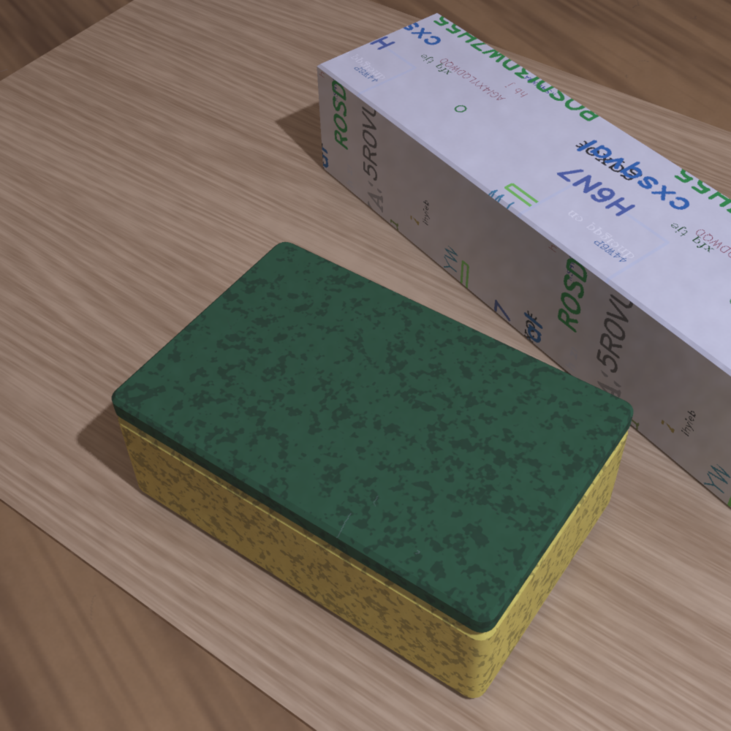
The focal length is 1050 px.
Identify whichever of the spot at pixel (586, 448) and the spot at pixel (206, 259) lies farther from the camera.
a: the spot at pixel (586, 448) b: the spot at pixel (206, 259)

b: the spot at pixel (206, 259)

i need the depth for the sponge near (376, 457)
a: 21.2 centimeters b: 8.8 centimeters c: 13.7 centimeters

a: 21.2 centimeters

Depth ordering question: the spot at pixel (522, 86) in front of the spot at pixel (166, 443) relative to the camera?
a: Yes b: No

b: No

